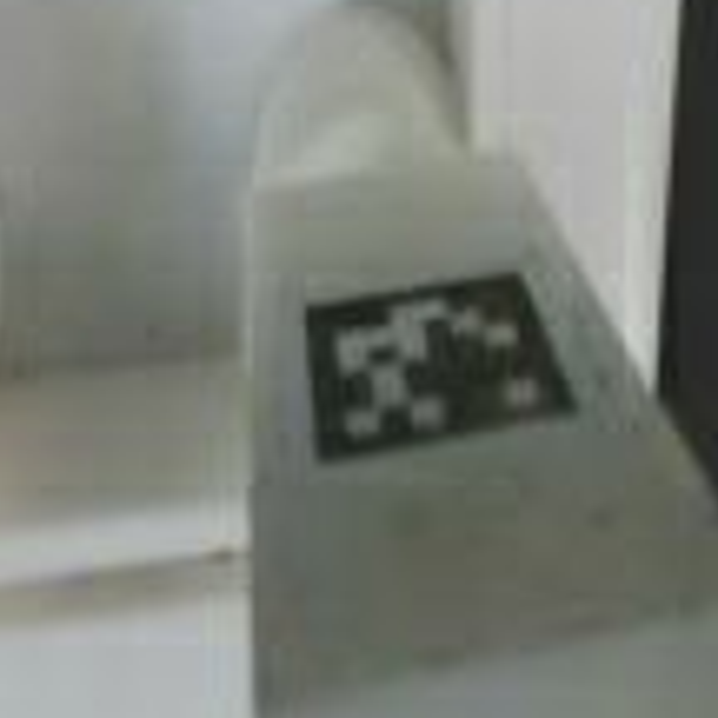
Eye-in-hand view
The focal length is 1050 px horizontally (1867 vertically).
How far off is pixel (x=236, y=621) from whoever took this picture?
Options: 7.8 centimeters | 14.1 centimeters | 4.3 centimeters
14.1 centimeters

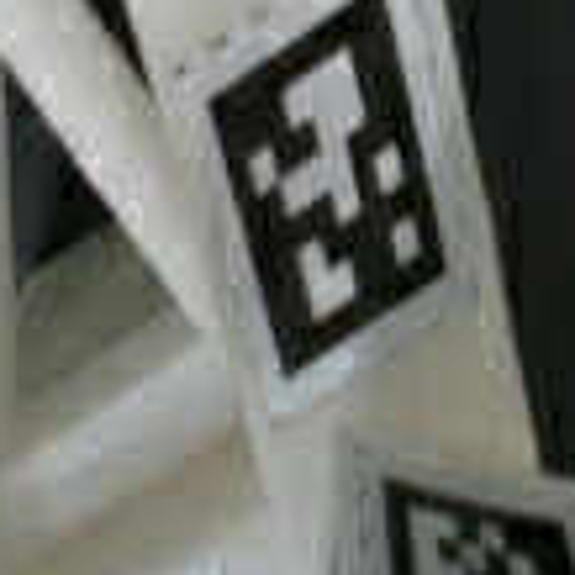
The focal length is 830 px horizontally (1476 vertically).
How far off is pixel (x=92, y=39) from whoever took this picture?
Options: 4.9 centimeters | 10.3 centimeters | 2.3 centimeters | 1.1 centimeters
10.3 centimeters

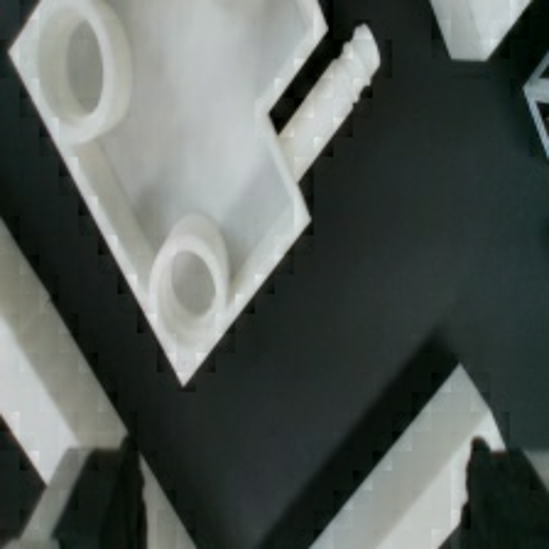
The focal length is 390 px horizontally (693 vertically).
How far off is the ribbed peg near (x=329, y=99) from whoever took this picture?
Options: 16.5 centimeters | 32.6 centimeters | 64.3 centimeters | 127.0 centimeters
16.5 centimeters

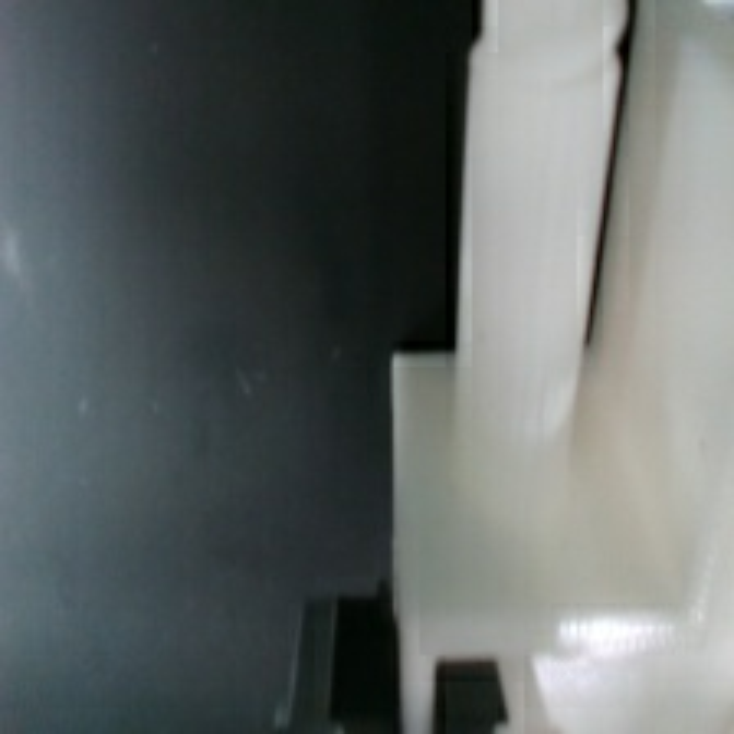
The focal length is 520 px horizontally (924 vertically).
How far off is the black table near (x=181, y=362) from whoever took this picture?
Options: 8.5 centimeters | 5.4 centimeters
8.5 centimeters

